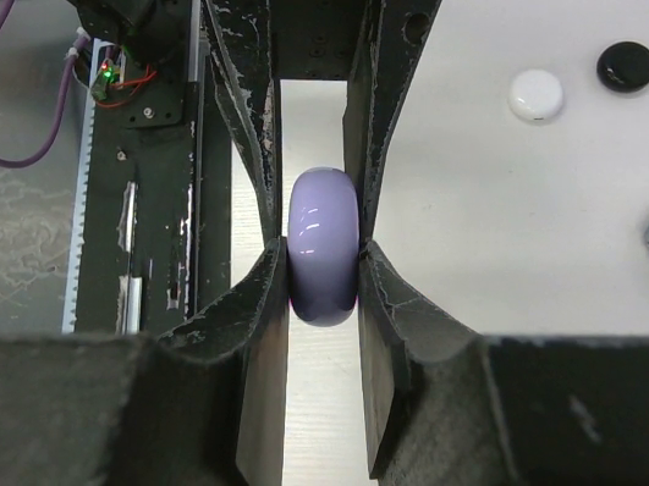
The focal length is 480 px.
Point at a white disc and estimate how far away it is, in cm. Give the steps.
Position in the image: (537, 94)
Edges: (509, 95), (562, 95)
Span in pixels = 562 - 509 = 53 px
Real span ≈ 4.7 cm
Depth = focal length · real span / span in pixels = 480 · 4.7 / 53 = 42.6 cm
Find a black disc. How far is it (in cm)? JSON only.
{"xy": [626, 66], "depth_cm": 43.3}
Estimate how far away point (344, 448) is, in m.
0.40
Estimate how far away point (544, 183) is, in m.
0.43
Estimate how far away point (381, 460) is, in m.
0.08
